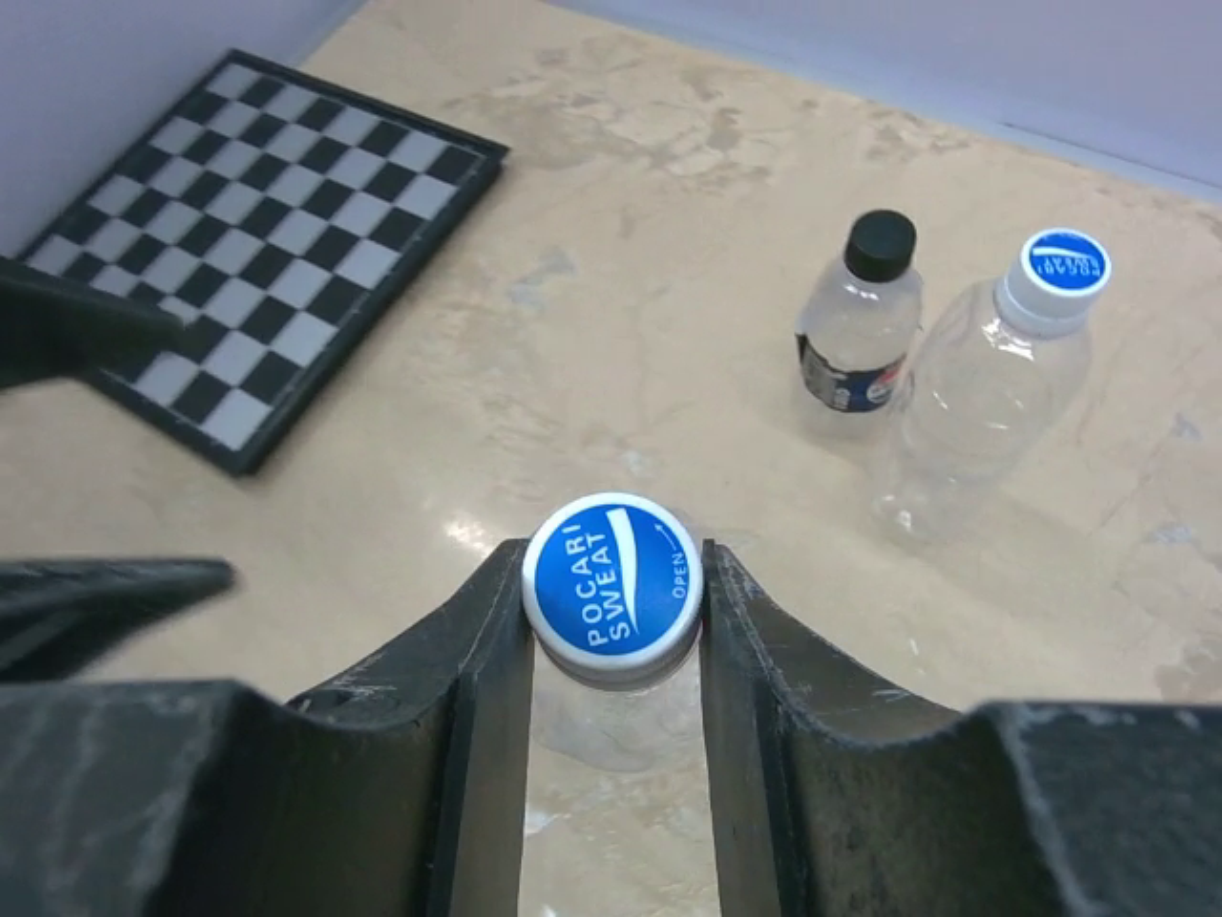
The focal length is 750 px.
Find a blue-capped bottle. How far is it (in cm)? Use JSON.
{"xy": [613, 577], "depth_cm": 12.2}
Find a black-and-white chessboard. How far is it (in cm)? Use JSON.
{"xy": [281, 205], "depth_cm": 57.8}
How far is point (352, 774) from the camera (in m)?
0.045
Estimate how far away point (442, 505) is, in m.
0.477
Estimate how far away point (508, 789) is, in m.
0.103
